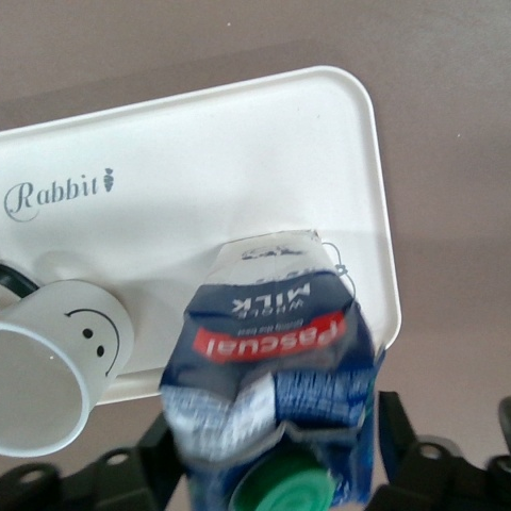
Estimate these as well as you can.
the tray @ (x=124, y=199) above/below tool axis (wrist cam): 85mm up.
the tray distance from lens: 298mm.
